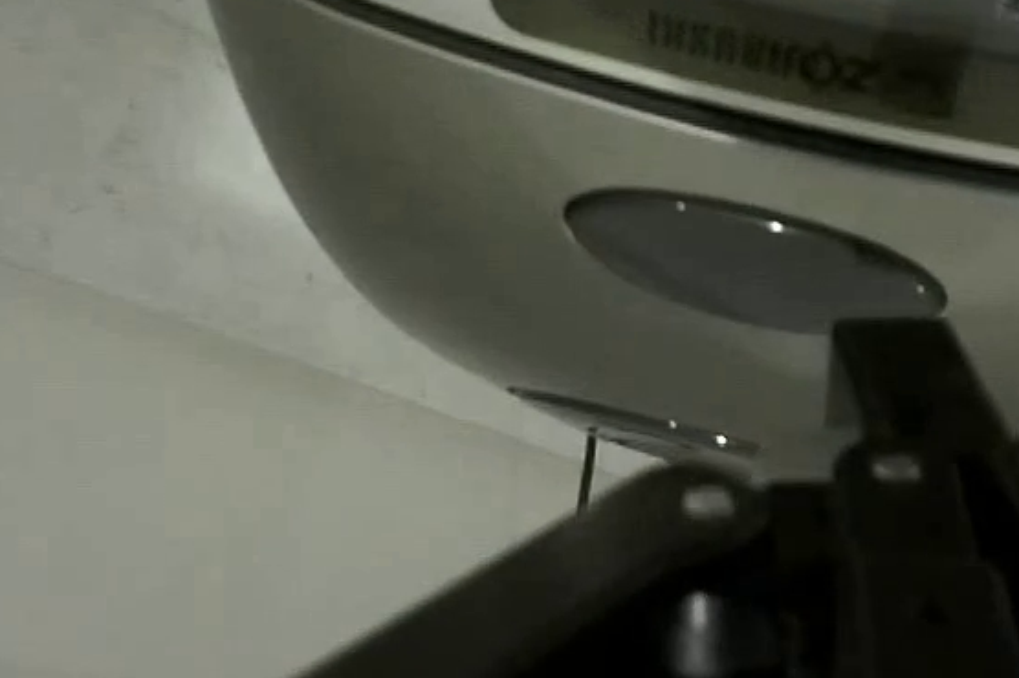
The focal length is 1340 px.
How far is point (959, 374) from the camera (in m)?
0.15
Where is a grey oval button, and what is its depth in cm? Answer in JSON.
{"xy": [724, 255], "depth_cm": 20.6}
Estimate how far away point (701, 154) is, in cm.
19.1
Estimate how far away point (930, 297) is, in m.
0.20
